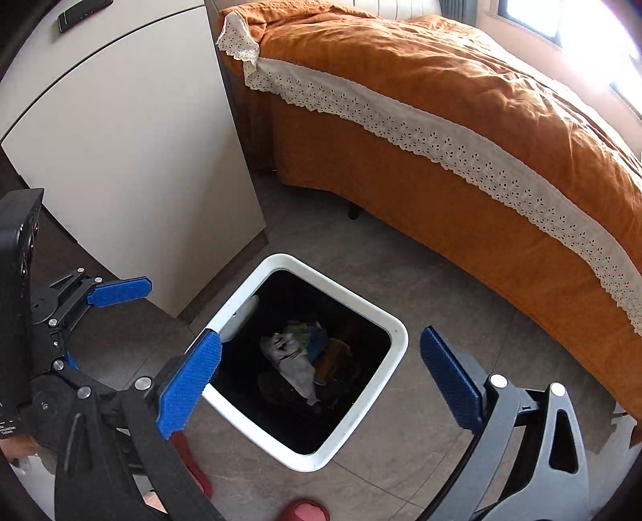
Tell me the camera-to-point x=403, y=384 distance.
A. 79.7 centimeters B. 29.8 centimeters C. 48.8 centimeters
C. 48.8 centimeters
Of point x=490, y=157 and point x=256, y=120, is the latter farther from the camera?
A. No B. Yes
B. Yes
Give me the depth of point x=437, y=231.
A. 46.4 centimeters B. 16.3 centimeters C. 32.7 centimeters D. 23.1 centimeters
A. 46.4 centimeters
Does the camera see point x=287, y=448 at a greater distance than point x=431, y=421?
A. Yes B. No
B. No
